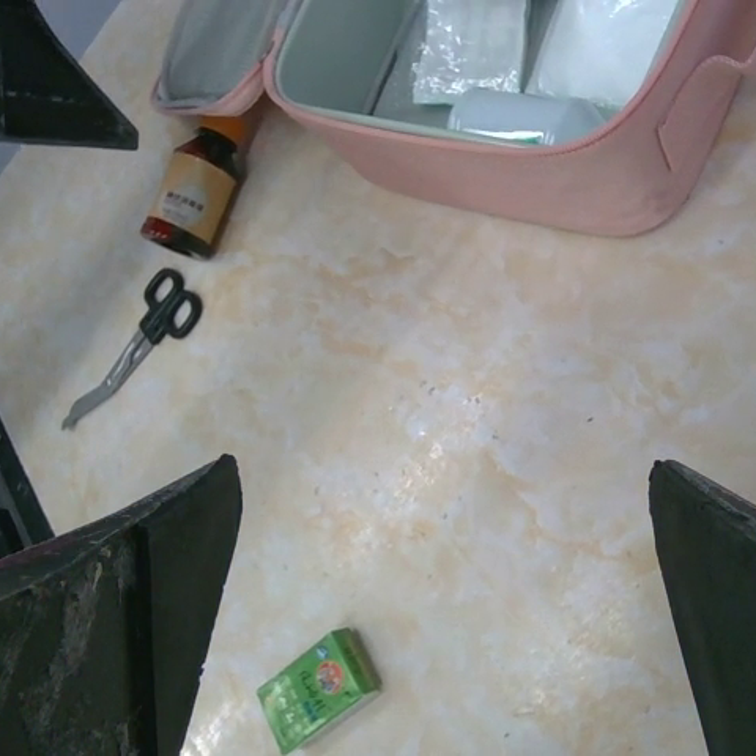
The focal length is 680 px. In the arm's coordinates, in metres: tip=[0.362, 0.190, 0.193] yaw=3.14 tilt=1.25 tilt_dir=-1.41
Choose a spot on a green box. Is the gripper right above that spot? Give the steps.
Green box: at (329, 684)
Spot straight below the gripper: (622, 550)
Error right in the picture ≈ -0.144 m
Error up in the picture ≈ -0.059 m
Picture right, in the arm's axes = (cos(yaw), sin(yaw)) = (cos(3.14), sin(3.14)) = (-1.000, 0.002)
Picture up, in the arm's axes = (-sin(yaw), cos(yaw)) = (-0.002, -1.000)
Move = error right * picture right + error up * picture up = -0.144 * (-1.000, 0.002) + (-0.059) * (-0.002, -1.000) = (0.144, 0.059) m
New position = tip + move = (0.362, 0.190) + (0.144, 0.059) = (0.506, 0.249) m
Length of the move = sqrt(0.144^2 + 0.059^2) = 0.156 m
Lined up (within 0.02 m)? 0.156 >= 0.02, so no
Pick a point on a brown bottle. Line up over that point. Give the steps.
Brown bottle: at (208, 161)
Spot straight below the gripper: (622, 550)
Error right in the picture ≈ -0.247 m
Error up in the picture ≈ 0.261 m
Picture right, in the arm's axes = (cos(yaw), sin(yaw)) = (cos(3.14), sin(3.14)) = (-1.000, 0.002)
Picture up, in the arm's axes = (-sin(yaw), cos(yaw)) = (-0.002, -1.000)
Move = error right * picture right + error up * picture up = -0.247 * (-1.000, 0.002) + 0.261 * (-0.002, -1.000) = (0.246, -0.261) m
New position = tip + move = (0.362, 0.190) + (0.246, -0.261) = (0.608, -0.071) m
Length of the move = sqrt(0.246^2 + (-0.261)^2) = 0.359 m
Lined up before moving (within 0.02 m)? 0.359 >= 0.02, so no
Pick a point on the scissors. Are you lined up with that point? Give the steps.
Scissors: at (170, 303)
Spot straight below the gripper: (622, 550)
Error right in the picture ≈ -0.304 m
Error up in the picture ≈ 0.183 m
Picture right, in the arm's axes = (cos(yaw), sin(yaw)) = (cos(3.14), sin(3.14)) = (-1.000, 0.002)
Picture up, in the arm's axes = (-sin(yaw), cos(yaw)) = (-0.002, -1.000)
Move = error right * picture right + error up * picture up = -0.304 * (-1.000, 0.002) + 0.183 * (-0.002, -1.000) = (0.304, -0.184) m
New position = tip + move = (0.362, 0.190) + (0.304, -0.184) = (0.666, 0.006) m
Length of the move = sqrt(0.304^2 + (-0.184)^2) = 0.355 m
Lined up (within 0.02 m)? 0.355 >= 0.02, so no
